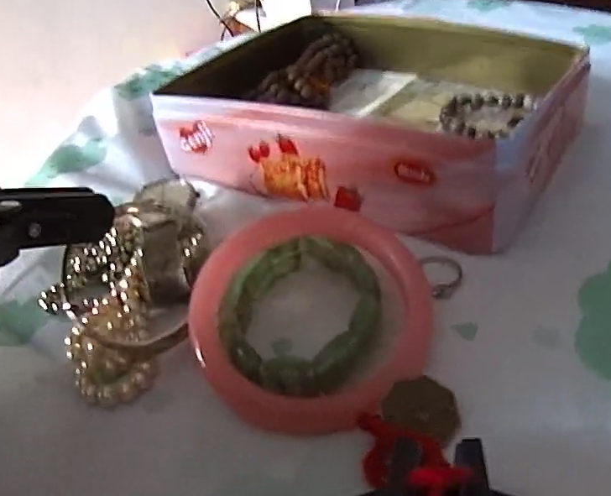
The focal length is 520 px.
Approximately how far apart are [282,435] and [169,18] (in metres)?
1.569

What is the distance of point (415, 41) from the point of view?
317 millimetres

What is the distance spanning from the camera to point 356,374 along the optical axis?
15.1 centimetres

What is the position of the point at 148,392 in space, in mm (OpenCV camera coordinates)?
(-55, 46, 164)

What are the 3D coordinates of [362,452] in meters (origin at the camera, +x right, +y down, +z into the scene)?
(0.014, 0.056, 0.132)

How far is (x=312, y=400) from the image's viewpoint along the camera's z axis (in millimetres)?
143

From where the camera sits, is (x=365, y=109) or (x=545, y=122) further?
(x=365, y=109)

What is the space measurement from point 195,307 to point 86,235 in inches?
2.44

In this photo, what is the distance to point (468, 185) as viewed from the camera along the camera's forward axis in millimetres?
175

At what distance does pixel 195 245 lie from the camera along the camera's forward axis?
0.214 metres

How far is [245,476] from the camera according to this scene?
0.437ft

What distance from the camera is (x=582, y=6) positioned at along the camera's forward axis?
1546 millimetres

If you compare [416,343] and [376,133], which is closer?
[416,343]

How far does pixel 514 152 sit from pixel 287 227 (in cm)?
8.4

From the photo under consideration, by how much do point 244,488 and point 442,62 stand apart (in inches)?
11.12

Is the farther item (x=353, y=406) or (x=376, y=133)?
(x=376, y=133)

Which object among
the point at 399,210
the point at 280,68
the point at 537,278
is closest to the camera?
the point at 537,278

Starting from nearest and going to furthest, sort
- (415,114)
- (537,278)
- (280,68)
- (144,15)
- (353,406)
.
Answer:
(353,406) < (537,278) < (415,114) < (280,68) < (144,15)

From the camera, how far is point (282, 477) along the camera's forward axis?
13.0 cm

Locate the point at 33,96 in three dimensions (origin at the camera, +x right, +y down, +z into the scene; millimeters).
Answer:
(-854, -480, 1378)

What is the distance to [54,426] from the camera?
15.3 centimetres

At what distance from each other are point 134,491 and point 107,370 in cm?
4.7

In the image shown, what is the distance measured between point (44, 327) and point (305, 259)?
114mm
